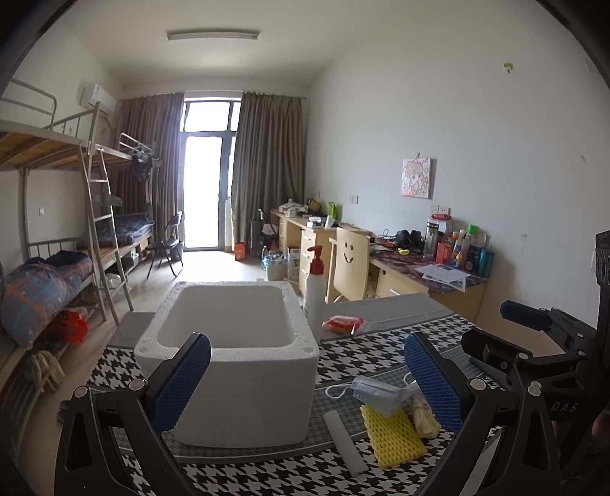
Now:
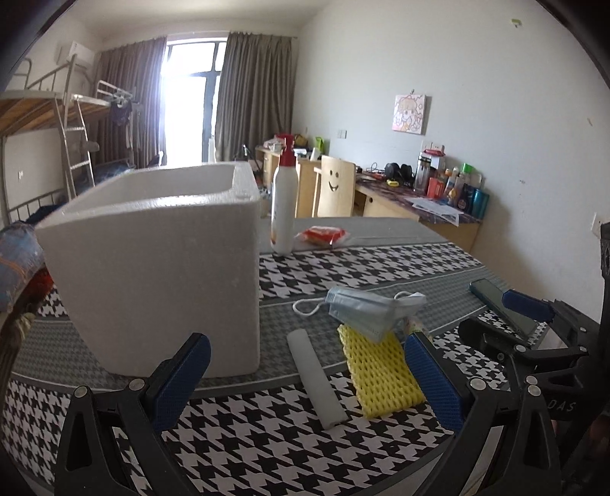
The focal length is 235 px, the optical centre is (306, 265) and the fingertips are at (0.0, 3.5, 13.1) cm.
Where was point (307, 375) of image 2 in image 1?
[339, 441]
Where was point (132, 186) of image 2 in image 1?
[191, 298]
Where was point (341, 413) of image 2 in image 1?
[363, 466]
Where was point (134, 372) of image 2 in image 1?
[206, 444]
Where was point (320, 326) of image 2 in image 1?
[346, 406]
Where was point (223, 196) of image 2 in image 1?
[294, 349]
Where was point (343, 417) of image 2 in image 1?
[365, 469]
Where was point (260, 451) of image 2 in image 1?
[309, 493]
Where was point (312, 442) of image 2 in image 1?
[344, 485]
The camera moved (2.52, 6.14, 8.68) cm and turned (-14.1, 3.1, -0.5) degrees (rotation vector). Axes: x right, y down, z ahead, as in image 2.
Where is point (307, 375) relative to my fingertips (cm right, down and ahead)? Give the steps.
Same point in image 1: (339, 441)
Lens distortion: too large to triangulate
Depth by eye ≈ 19.7 cm
Right of the camera ≈ 0.0 cm
Down from the camera ≈ 9.9 cm
From the fingertips = (right, down, depth) - fingertips = (0.0, 9.9, 19.7) - (0.0, 3.5, 13.1) = (0.0, 6.4, 6.6) cm
Would closing now pinch that exact spot? no
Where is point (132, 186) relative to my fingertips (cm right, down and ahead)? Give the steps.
Same point in image 1: (191, 298)
Lens distortion: too large to triangulate
Depth by eye ≈ 20.5 cm
Right of the camera ≈ -20.2 cm
Down from the camera ≈ -9.2 cm
From the fingertips = (right, down, depth) - fingertips = (-20.2, -9.2, 20.5) - (0.0, 3.5, 13.1) = (-20.2, -12.7, 7.4) cm
Would closing now pinch that exact spot? no
